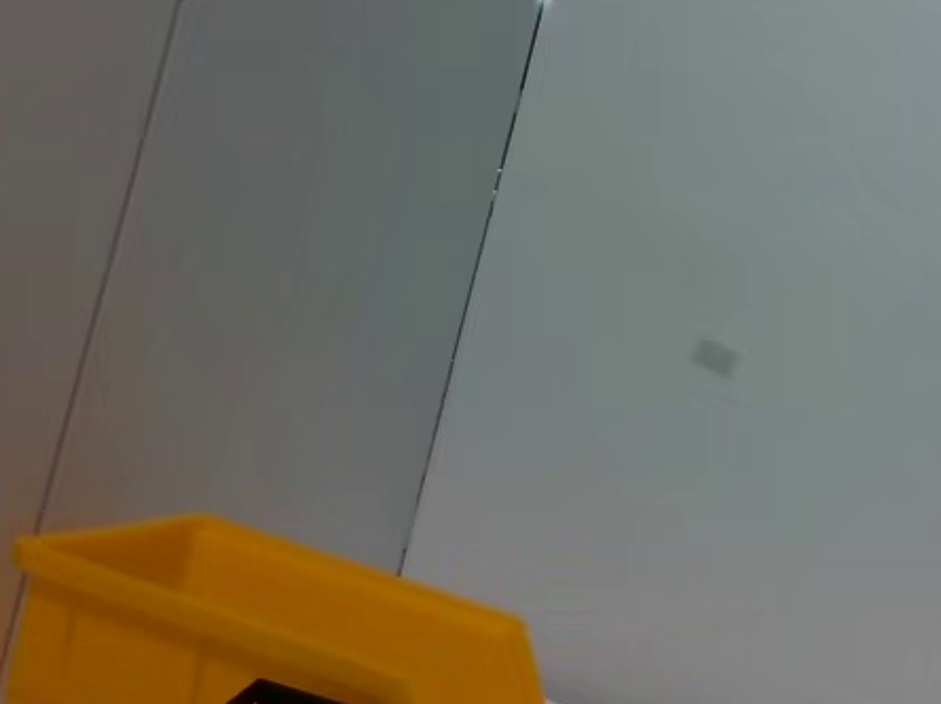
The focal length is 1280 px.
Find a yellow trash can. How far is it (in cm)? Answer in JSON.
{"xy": [157, 618], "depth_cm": 51.4}
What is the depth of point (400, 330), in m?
0.917
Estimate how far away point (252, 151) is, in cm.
71.2
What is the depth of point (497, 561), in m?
0.970
